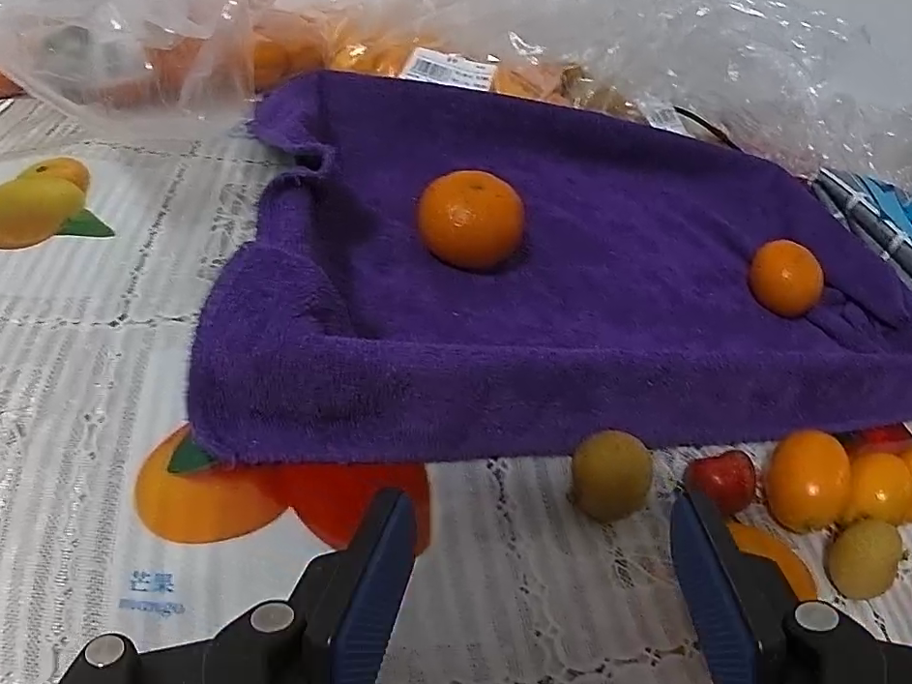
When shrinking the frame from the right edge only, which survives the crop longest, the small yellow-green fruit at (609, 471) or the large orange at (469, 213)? the large orange
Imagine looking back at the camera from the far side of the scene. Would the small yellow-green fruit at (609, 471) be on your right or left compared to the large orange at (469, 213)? left
